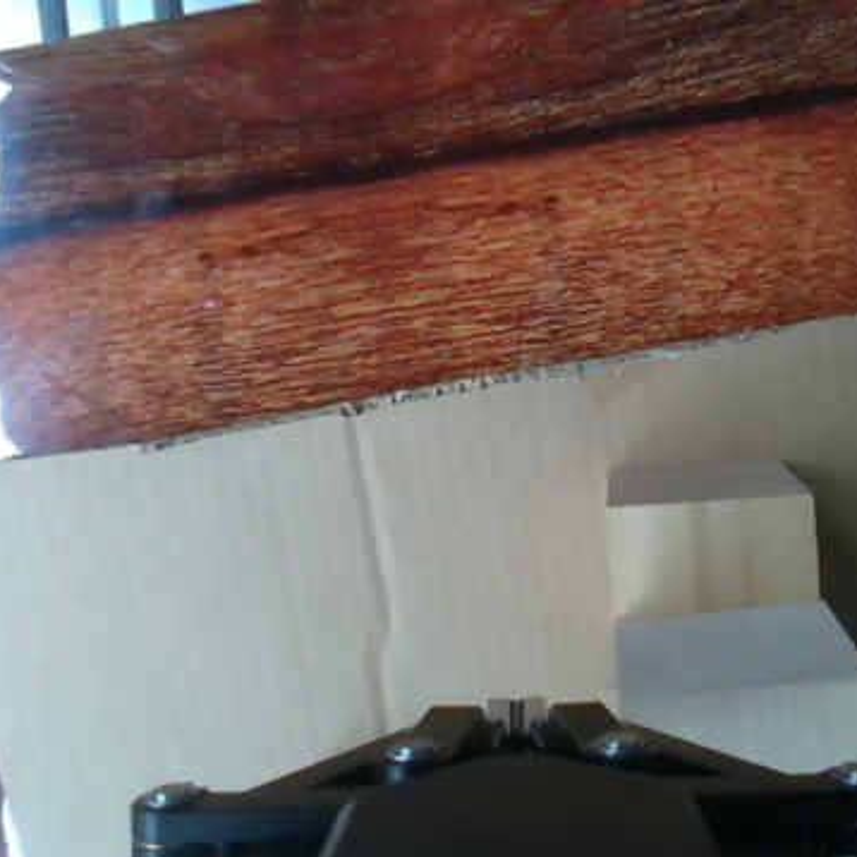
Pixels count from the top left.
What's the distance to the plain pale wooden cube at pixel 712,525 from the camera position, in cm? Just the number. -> 30.3
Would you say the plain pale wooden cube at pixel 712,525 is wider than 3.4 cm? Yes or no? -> Yes
